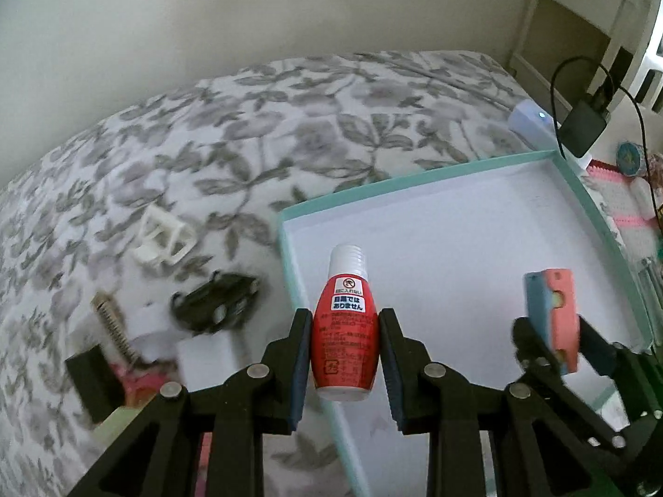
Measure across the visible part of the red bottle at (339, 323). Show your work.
Physical size ~ 2.5 cm
Endpoints: (313, 323), (378, 323)
Size in the image = 378 - 313 = 65 px
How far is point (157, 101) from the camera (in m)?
0.332
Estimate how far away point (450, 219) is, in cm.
22.4
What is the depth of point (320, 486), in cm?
13.9
